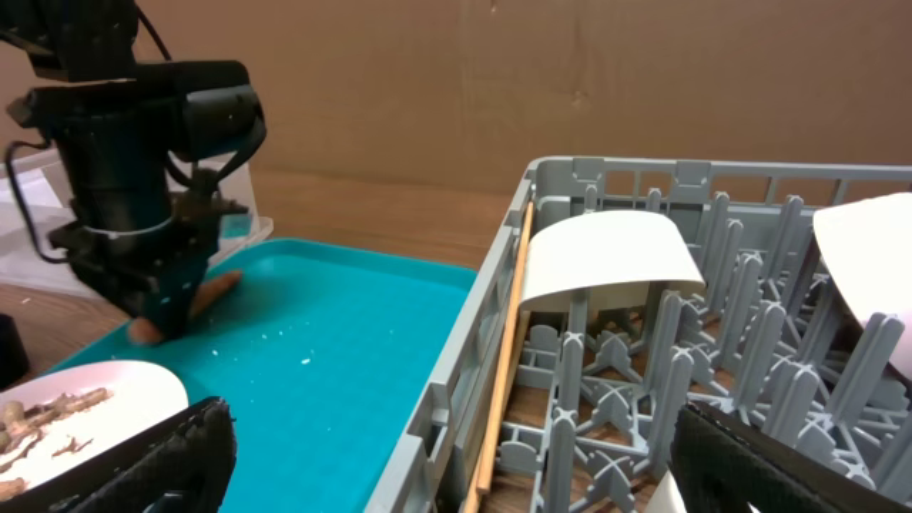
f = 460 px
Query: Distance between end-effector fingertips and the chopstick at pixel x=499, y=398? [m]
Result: 0.186 metres away.
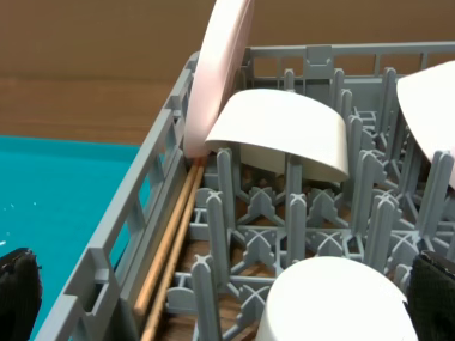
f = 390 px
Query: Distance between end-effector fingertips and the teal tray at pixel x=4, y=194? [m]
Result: 0.393 metres away.
